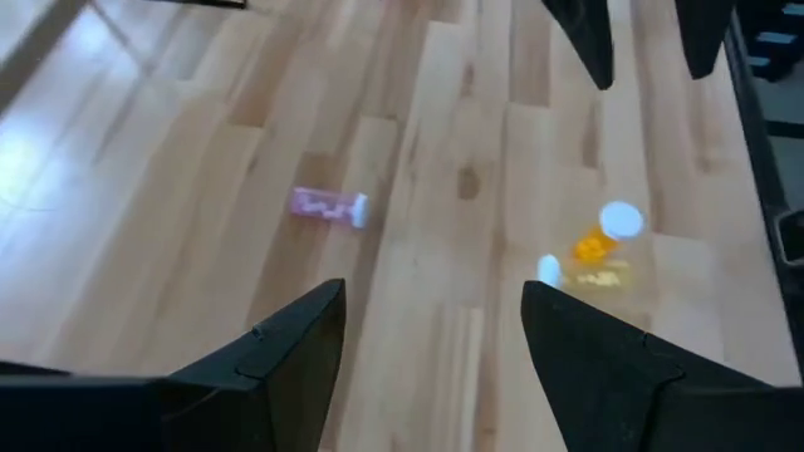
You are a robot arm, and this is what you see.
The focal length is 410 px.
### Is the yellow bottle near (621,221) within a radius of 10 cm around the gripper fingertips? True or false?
false

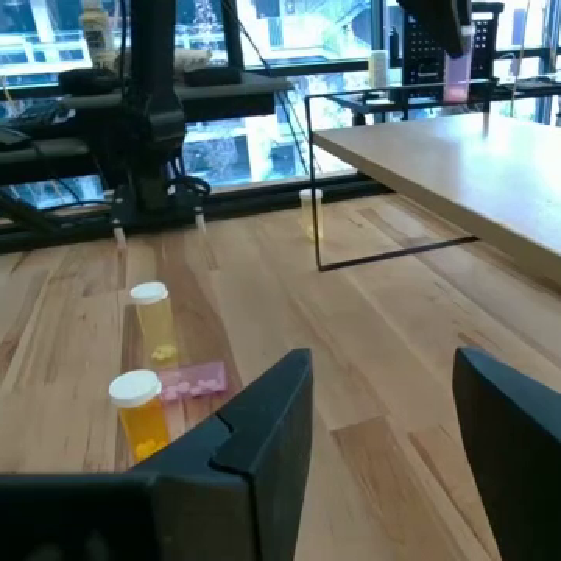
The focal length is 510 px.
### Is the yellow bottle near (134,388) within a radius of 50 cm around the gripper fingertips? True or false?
true

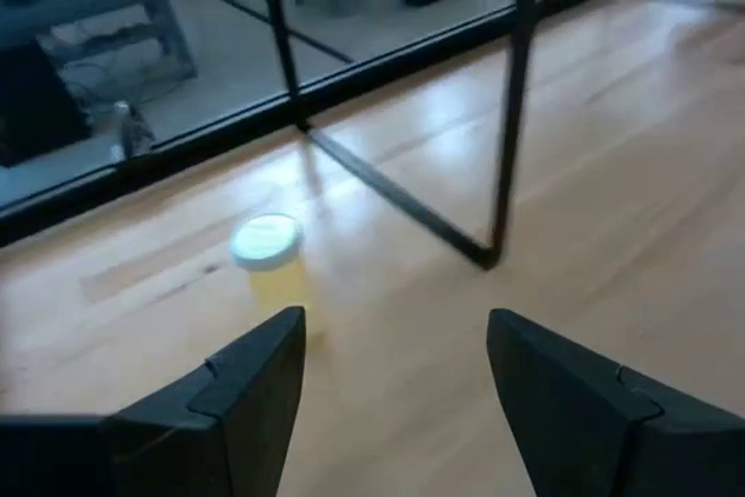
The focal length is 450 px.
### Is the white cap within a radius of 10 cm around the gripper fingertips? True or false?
true

